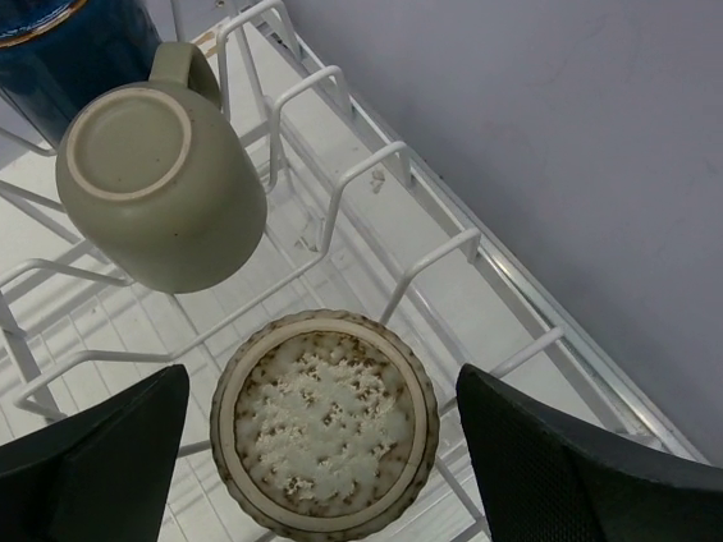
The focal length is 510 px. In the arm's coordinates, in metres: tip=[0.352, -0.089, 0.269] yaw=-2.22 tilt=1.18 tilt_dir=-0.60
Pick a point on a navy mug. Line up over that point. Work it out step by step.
Navy mug: at (50, 50)
Spot straight below the gripper: (319, 367)
Offset right in the picture: about -0.084 m
Offset up in the picture: about 0.098 m
Picture right, in the arm's axes = (cos(yaw), sin(yaw)) = (cos(-2.22), sin(-2.22)) = (-0.605, -0.797)
Picture up, in the arm's axes = (-sin(yaw), cos(yaw)) = (0.797, -0.605)
Move = offset right * picture right + offset up * picture up = -0.084 * (-0.605, -0.797) + 0.098 * (0.797, -0.605) = (0.129, 0.008) m
Goal = tip + move = (0.352, -0.089) + (0.129, 0.008) = (0.481, -0.081) m
Distance to move = sqrt(0.129^2 + 0.008^2) = 0.129 m
Lined up before the move (within 0.02 m)? 0.129 >= 0.02, so no
